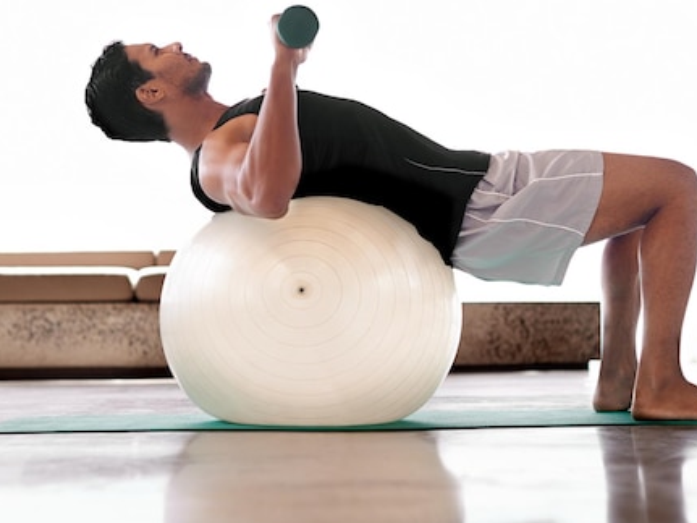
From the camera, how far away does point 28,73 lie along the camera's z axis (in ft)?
19.1

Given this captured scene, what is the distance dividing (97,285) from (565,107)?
2.74 m

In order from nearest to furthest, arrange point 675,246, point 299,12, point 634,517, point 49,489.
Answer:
point 634,517
point 49,489
point 299,12
point 675,246

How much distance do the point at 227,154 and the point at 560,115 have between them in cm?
412

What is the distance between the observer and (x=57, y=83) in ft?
19.1

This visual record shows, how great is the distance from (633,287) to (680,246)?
0.77ft

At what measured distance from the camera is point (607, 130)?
6004 millimetres

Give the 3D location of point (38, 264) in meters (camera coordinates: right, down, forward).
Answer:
(-1.38, 0.01, 5.29)

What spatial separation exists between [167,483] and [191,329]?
0.68m

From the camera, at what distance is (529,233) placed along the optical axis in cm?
230

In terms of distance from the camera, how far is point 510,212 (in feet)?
7.47

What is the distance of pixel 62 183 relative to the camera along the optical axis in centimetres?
575

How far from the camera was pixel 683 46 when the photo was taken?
6.13 metres

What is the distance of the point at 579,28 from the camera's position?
612cm

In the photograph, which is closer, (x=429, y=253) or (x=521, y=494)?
(x=521, y=494)

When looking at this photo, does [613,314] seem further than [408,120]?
No

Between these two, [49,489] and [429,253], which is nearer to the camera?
[49,489]

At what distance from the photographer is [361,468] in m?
1.65

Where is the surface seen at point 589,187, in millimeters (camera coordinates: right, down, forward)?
(467, -144, 2276)

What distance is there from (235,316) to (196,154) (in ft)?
1.34

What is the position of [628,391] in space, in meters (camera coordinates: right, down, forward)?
(0.59, 0.27, 2.50)

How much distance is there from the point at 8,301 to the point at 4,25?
1983mm

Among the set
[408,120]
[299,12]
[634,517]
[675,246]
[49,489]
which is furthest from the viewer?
[408,120]
